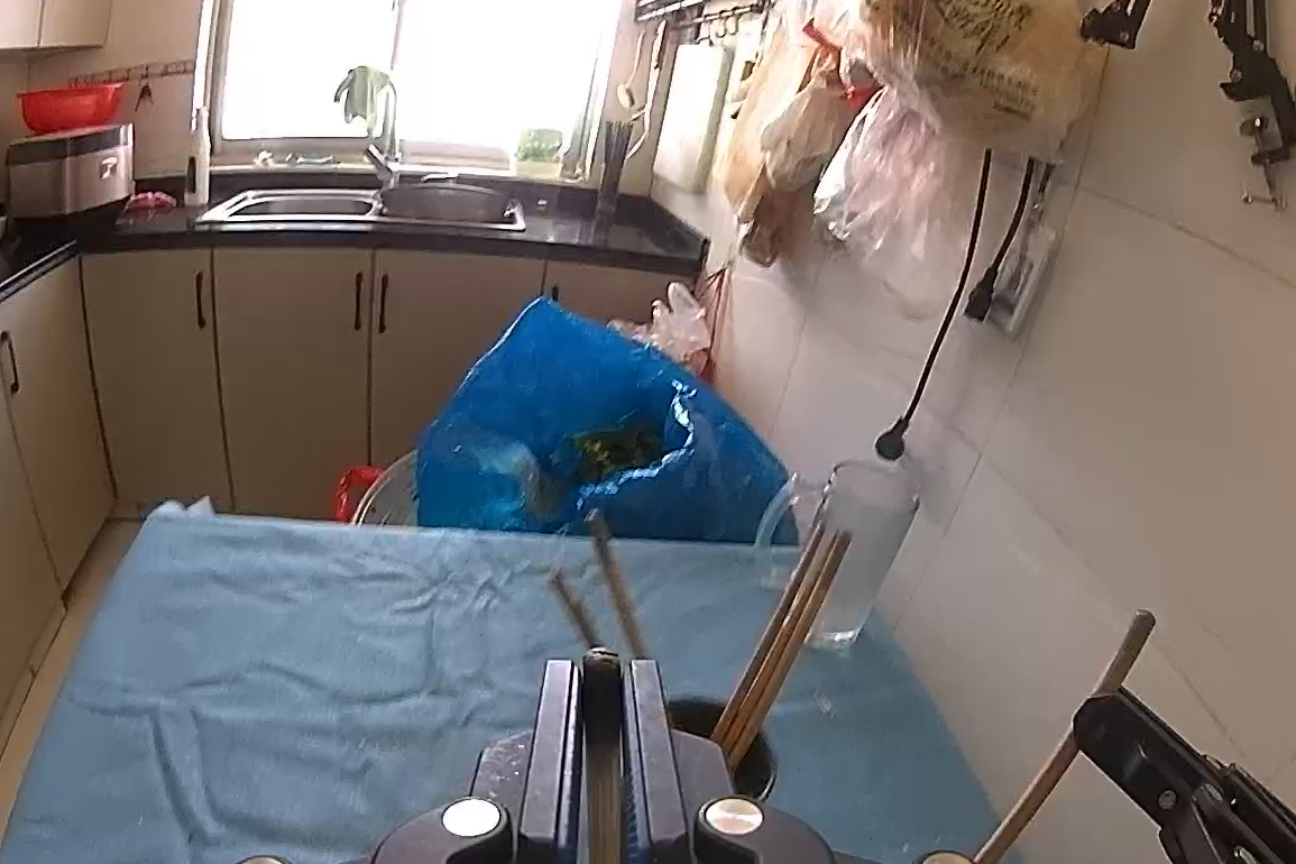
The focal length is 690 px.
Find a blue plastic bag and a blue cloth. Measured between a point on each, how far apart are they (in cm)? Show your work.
Blue plastic bag: at (499, 459), depth ≈ 83.5 cm
Blue cloth: at (269, 687), depth ≈ 43.6 cm
Difference across the image ≈ 21.5 cm
Depth difference = 83.5 − 43.6 = 39.9 cm
Total distance = √(difference across the image² + depth difference²) = √(21.5² + 39.9²) = 45.3 cm
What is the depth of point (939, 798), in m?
0.455
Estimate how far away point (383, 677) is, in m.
0.469
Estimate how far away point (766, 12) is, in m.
1.044
